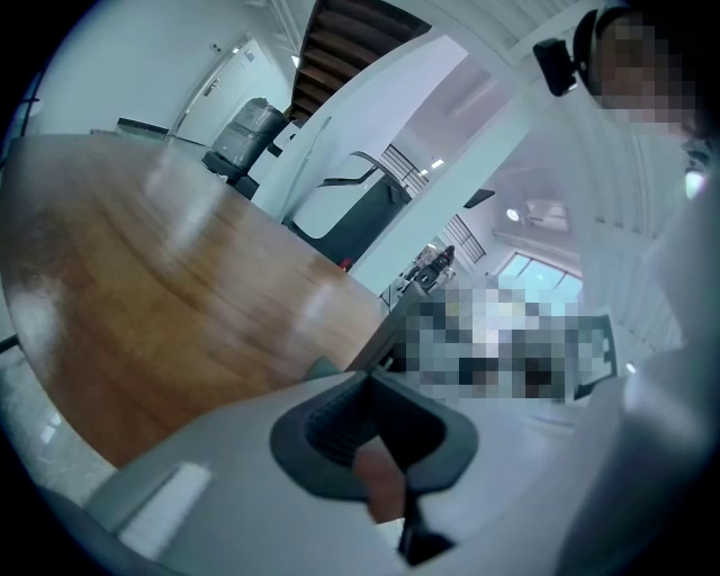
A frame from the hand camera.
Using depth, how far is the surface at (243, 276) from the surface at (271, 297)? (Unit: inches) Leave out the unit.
2.2
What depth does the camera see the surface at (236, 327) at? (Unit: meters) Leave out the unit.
0.165
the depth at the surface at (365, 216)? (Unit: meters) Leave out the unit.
1.239
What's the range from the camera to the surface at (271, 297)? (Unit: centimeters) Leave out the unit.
24.4
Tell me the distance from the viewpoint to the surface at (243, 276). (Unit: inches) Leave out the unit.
9.1
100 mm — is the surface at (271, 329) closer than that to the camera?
No.
